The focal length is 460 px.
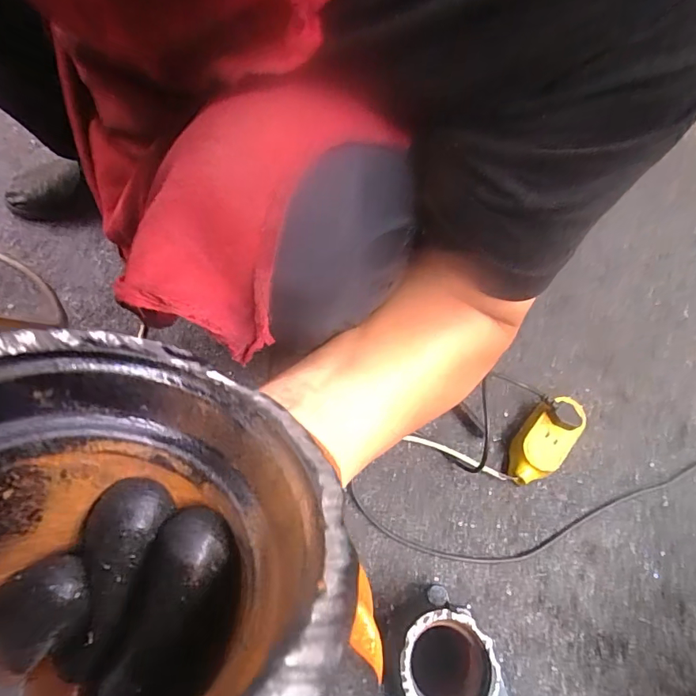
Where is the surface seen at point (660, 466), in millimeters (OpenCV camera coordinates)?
(413, 156, 604)

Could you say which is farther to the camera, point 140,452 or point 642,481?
point 642,481

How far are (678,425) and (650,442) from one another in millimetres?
60

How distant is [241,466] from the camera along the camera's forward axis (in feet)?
0.365

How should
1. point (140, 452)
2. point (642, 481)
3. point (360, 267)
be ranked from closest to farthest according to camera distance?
1. point (140, 452)
2. point (360, 267)
3. point (642, 481)

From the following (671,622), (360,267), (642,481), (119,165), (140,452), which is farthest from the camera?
(642,481)

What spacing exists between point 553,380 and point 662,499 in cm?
19.5

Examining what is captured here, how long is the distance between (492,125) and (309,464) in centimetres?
18.5

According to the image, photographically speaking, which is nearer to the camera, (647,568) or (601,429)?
(647,568)

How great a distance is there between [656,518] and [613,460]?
8.0 cm

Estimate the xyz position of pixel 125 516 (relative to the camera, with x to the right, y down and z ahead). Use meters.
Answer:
(-0.055, 0.042, 0.113)

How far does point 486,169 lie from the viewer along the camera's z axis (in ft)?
0.744

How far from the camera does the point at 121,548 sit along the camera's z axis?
109 mm

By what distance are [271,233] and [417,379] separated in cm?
11.6

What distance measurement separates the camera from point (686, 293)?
75.5 cm

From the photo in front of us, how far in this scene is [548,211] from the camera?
229mm

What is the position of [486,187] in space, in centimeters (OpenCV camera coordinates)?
(7.1, -8.2, 23.3)

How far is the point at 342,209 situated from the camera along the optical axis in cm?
21.4

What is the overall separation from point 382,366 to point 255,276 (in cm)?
8.5

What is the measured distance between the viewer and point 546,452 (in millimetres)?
564

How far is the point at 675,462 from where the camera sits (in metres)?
0.614

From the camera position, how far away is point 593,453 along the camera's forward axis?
60.1 cm

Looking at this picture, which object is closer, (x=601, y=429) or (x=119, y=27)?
(x=119, y=27)
